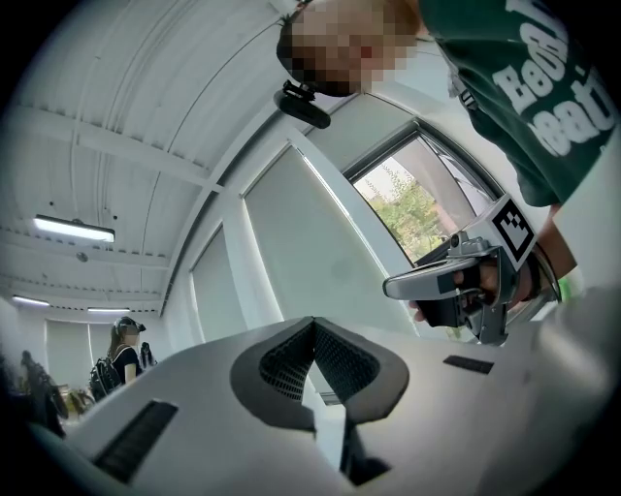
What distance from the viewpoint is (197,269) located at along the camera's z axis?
6.163ft

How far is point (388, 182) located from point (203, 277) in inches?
94.50

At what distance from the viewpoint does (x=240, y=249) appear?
1.114 m

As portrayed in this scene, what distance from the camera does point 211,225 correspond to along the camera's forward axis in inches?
61.84

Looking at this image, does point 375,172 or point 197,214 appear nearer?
point 375,172

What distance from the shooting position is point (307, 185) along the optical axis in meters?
1.078

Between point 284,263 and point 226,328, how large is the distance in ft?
3.583

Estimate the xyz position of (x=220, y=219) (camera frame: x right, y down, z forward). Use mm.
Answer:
(-1079, -350, 1562)

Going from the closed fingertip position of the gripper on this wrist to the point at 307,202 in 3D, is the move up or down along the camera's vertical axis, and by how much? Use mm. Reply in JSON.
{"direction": "up", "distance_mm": 393}

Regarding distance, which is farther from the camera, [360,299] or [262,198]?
[262,198]

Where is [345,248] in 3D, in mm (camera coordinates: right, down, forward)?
(206, -1, 861)

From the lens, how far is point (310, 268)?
0.961 meters

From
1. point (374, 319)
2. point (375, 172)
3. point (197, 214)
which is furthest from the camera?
point (197, 214)

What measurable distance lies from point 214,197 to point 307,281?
1.531 meters

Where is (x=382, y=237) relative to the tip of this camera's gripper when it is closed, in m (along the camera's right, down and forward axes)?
(0.293, -0.099, 0.471)

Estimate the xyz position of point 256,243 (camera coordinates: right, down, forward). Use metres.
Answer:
(-0.490, -0.045, 1.258)

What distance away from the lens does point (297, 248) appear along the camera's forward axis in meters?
1.033

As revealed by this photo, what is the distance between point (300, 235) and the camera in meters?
1.039

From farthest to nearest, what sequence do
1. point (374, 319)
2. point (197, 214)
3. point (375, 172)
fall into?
point (197, 214), point (375, 172), point (374, 319)

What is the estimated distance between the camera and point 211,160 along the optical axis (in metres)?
1.241

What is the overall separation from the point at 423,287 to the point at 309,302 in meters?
0.875

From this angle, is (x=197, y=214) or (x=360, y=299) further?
(x=197, y=214)

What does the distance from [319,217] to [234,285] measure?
1.080 m

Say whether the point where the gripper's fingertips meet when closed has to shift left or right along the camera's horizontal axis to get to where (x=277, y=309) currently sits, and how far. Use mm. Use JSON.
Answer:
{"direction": "left", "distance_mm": 258}

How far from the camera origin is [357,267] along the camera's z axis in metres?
0.810

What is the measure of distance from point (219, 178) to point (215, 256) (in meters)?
0.929

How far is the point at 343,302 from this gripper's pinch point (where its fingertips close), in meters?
0.779
